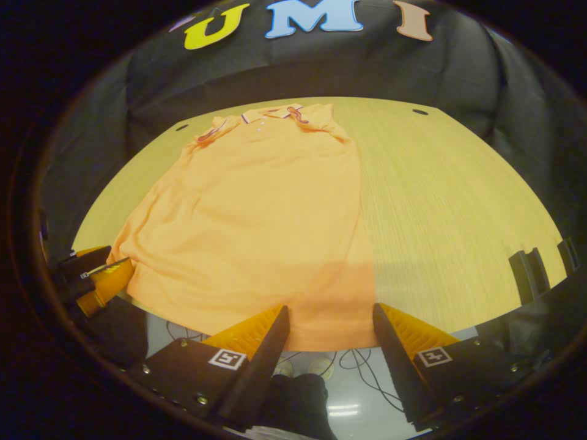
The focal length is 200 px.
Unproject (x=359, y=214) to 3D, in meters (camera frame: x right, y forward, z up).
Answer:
(0.068, 0.194, 0.007)

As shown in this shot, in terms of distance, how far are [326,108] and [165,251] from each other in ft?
1.556

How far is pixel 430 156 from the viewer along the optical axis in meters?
0.254

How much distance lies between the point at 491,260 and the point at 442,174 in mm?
163

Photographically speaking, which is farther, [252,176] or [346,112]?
[346,112]

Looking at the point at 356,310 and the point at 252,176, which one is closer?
the point at 356,310

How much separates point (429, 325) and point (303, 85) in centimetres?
77.4

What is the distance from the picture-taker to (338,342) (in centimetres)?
11.6

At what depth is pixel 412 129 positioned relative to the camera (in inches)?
12.99

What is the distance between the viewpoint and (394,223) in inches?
7.05

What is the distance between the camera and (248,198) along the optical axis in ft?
0.750

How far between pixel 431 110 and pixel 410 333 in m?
0.756

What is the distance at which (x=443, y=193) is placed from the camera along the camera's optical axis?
0.644 feet

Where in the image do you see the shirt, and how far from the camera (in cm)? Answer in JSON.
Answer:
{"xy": [255, 214], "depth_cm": 21.0}

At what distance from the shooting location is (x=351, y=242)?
0.563 ft

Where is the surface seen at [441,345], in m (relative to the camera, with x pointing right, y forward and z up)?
(0.069, 0.055, -0.072)

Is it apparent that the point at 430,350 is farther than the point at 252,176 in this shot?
No

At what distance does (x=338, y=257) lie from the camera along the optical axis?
0.536 ft
